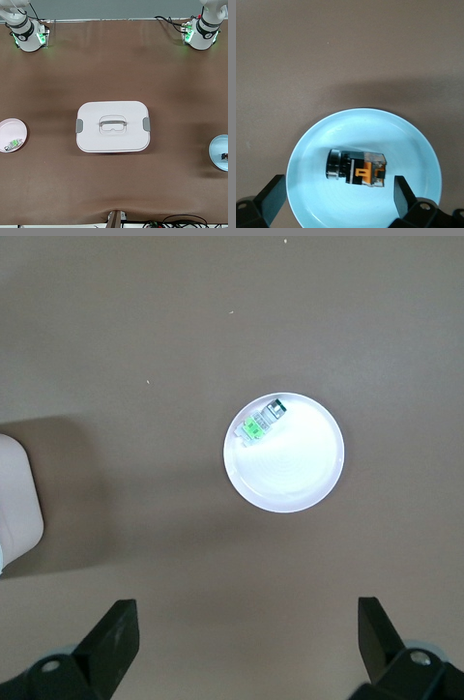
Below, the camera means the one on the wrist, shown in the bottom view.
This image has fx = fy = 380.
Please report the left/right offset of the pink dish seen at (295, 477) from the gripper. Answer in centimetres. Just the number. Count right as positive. 5.0
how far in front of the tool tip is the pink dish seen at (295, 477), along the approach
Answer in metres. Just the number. 0.426
